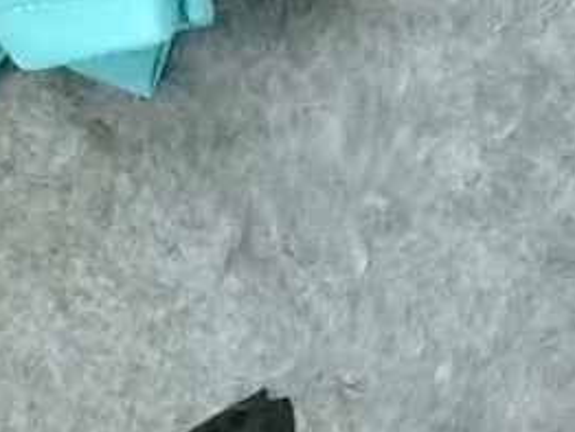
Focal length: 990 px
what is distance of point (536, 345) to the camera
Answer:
approx. 22.1 centimeters
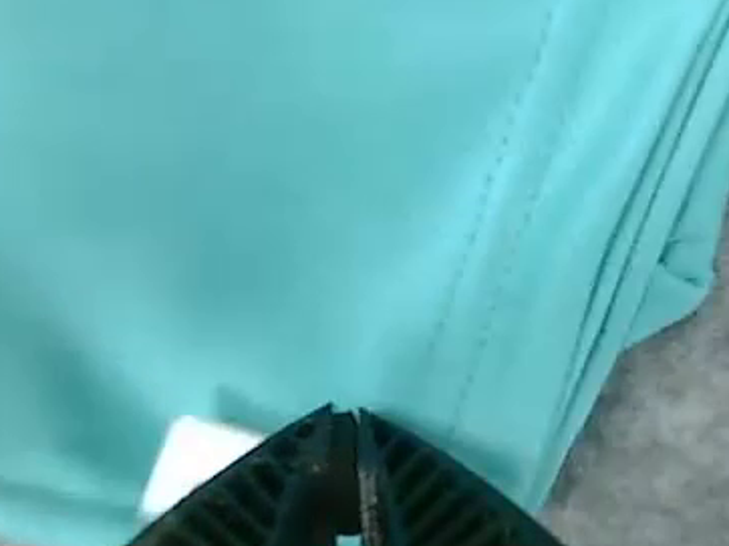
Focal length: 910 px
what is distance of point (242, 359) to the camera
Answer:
approx. 15.4 centimeters
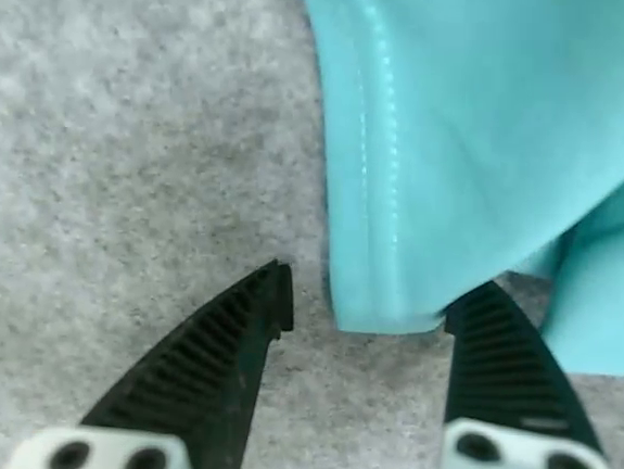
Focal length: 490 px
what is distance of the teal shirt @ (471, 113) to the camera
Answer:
approx. 9.0 centimeters
